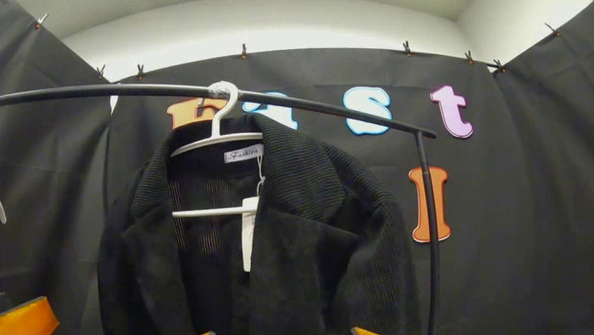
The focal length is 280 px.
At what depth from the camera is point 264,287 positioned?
0.246 meters

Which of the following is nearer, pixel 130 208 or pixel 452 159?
pixel 130 208

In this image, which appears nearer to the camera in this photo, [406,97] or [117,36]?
[406,97]

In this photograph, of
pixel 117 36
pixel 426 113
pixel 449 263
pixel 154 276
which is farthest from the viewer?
pixel 117 36

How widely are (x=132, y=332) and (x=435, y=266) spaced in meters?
0.534

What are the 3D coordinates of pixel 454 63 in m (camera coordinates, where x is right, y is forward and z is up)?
(0.790, 1.109, 0.627)

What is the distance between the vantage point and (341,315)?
0.228 meters

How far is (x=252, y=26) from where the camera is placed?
145.6cm

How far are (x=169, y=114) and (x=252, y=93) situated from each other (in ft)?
3.109

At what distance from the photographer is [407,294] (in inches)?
8.92

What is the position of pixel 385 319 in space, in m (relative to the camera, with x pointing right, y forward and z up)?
(0.089, 0.211, -0.160)

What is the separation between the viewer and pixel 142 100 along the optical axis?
45.83 inches

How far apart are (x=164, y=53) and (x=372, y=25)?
51.37 inches

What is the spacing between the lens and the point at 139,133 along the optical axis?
1.126 meters

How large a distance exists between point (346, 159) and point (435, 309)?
39.2cm

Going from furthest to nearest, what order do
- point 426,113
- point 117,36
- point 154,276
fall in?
point 117,36 → point 426,113 → point 154,276

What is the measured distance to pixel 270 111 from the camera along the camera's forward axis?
119.1cm

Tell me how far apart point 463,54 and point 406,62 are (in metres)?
0.405

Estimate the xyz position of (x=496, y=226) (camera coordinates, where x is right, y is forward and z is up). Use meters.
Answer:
(0.831, 0.870, -0.233)

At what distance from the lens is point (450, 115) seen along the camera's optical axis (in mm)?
1030

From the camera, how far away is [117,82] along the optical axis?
1.254 m

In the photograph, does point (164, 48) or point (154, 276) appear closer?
point (154, 276)

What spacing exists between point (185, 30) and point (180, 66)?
1.683 feet
